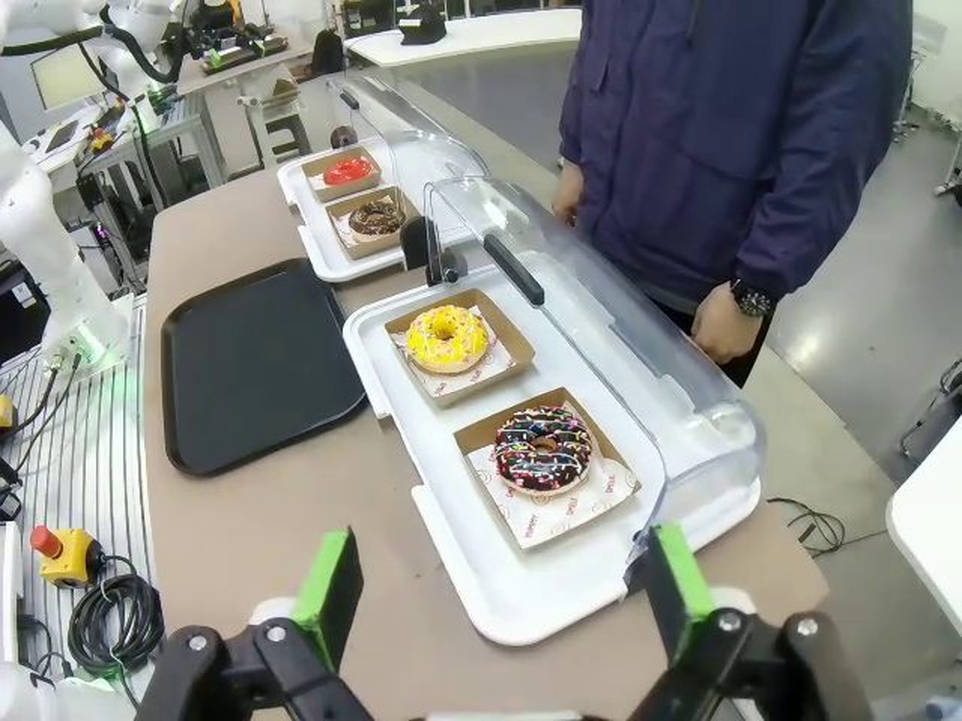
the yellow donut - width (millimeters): 94
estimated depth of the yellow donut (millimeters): 642
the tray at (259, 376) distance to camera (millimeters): 686
